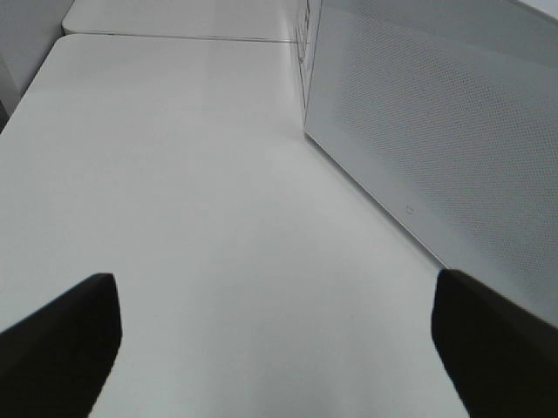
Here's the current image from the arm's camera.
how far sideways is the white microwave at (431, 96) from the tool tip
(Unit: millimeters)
right by 130
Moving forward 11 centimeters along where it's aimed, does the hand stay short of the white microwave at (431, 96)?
yes
